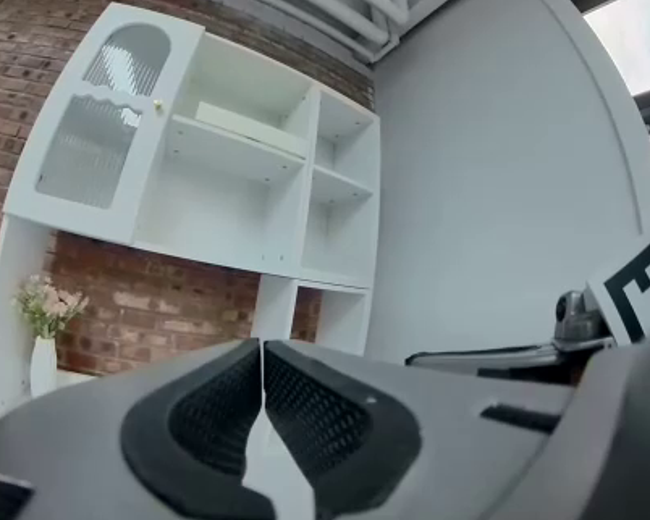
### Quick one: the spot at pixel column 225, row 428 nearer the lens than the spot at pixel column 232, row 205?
Yes.

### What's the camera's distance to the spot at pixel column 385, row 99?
1356 mm.

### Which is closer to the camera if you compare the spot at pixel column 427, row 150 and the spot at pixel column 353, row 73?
The spot at pixel column 427, row 150.

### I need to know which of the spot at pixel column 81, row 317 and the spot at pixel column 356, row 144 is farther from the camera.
The spot at pixel column 356, row 144.

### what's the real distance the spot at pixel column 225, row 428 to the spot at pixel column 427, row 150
1322 mm.

